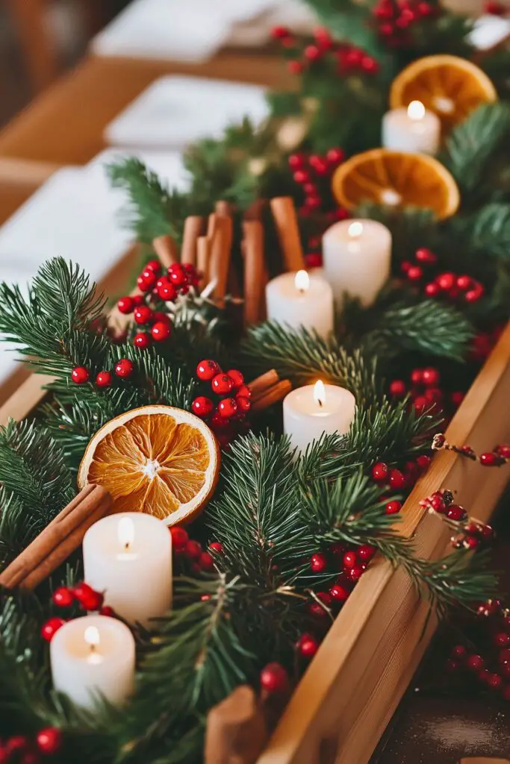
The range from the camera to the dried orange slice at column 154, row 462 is 85.2cm.
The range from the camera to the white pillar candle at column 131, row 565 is 77.7cm.
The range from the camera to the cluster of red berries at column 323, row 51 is 123.9cm.
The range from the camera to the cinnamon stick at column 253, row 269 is 100.7cm.
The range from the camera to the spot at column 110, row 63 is 157.4cm.
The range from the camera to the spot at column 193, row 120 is 142.4cm.
